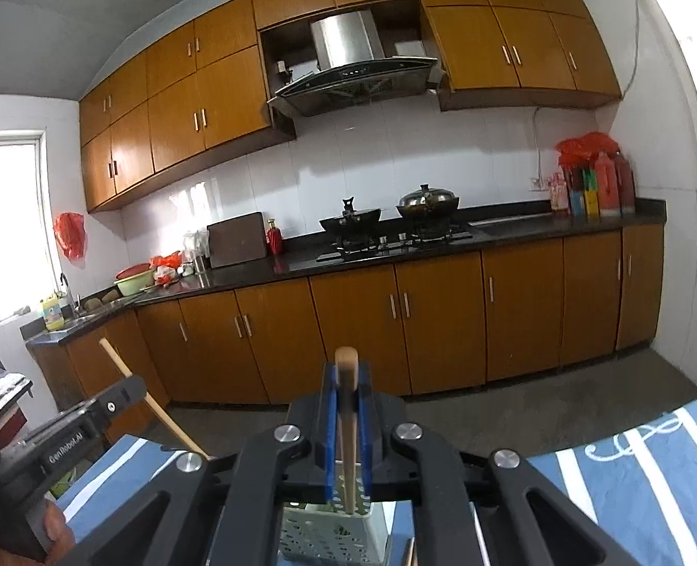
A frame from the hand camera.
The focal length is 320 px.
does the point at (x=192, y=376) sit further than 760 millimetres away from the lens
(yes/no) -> yes
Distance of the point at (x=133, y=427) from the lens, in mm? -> 1371 millimetres
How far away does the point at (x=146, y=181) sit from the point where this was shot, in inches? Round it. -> 65 inches
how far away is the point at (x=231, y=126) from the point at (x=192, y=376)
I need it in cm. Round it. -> 143 centimetres
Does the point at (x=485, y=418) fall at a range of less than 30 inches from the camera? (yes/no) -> no
